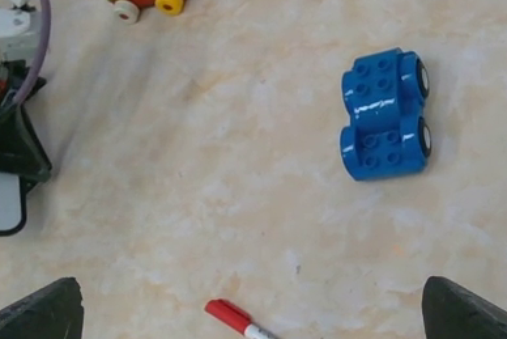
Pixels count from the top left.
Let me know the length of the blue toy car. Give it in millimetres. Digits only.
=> 88
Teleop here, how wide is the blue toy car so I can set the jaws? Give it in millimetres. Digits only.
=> 50
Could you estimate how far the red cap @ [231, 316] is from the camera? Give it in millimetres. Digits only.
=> 418
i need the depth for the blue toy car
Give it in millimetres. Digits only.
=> 390
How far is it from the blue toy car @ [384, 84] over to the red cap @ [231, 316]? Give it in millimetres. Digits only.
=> 199
